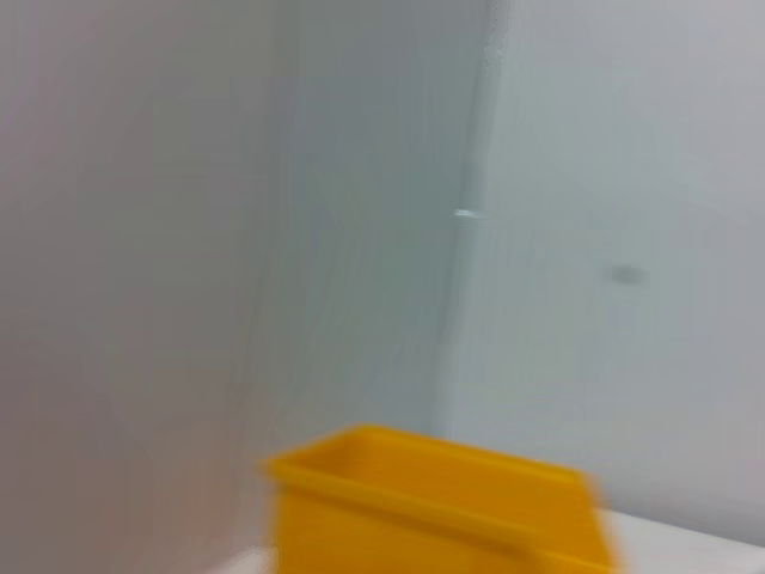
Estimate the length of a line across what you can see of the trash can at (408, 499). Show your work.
Real size ≈ 22.4 cm
Opposite edges: (276, 499), (594, 499)
Size in pixels = 594 - 276 = 318 px
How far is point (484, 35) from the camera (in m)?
0.888
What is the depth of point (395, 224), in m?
0.766
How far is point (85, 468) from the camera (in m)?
0.463
